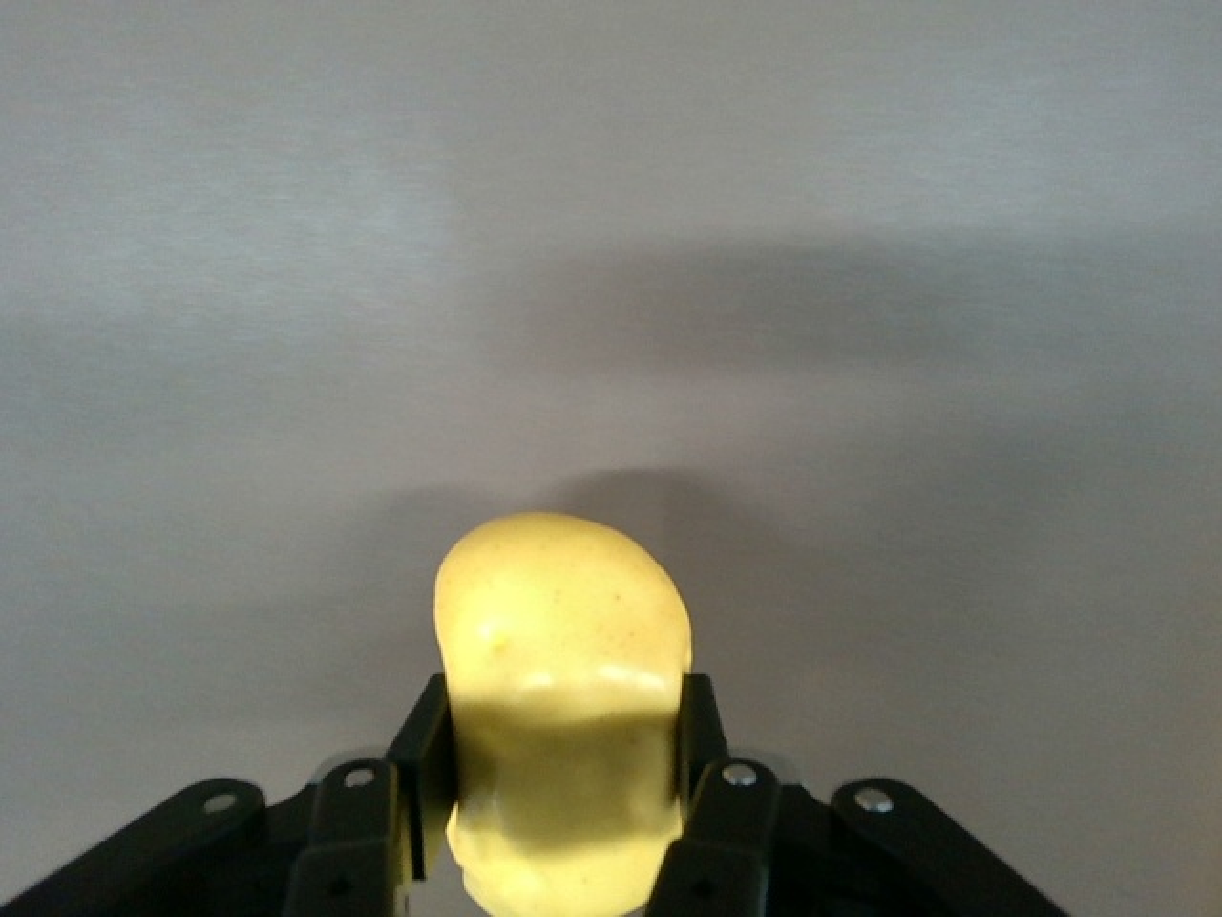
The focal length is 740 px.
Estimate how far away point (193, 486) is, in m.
0.190
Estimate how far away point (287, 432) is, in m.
0.187
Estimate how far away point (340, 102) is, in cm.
17.1
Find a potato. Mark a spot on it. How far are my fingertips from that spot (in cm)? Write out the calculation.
Where the fingertips would meet: at (570, 746), depth ≈ 16.4 cm
Potato: at (562, 621), depth ≈ 14.2 cm
Ahead = object depth - fingertip depth = 14.2 - 16.4 = -2.2 cm
Right of the fingertips ≈ 0.0 cm
Down from the fingertips ≈ -3.3 cm
Total distance = √(ahead² + right² + down²) = √((-2.2)² + 0.0² + (-3.3)²) = 4.0 cm
